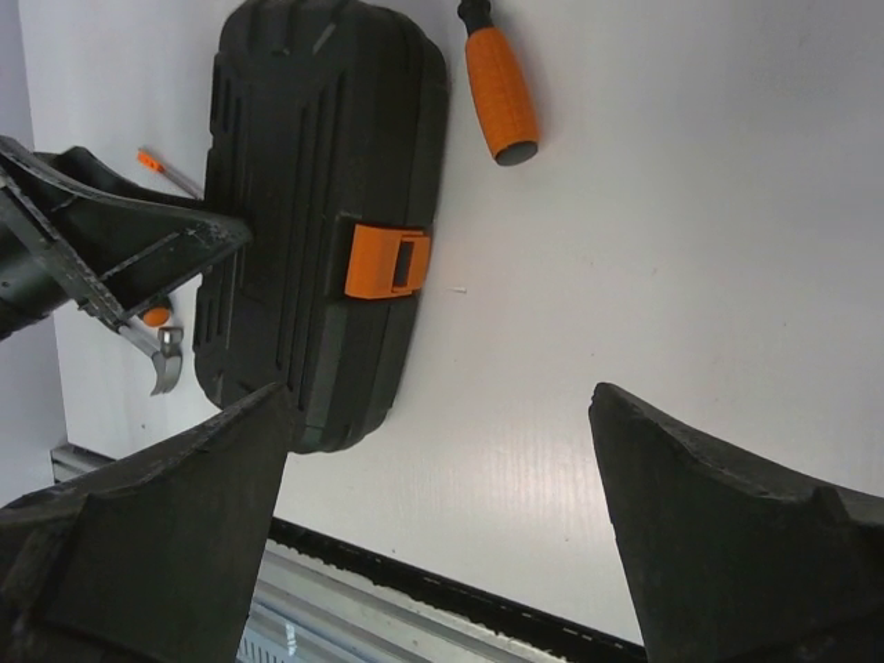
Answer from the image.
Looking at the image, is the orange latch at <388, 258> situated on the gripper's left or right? Left.
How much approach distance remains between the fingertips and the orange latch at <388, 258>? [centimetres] 12.3 cm.
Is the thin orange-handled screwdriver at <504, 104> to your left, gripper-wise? No.
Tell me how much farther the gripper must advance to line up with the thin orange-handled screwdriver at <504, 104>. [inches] 6.2 in.
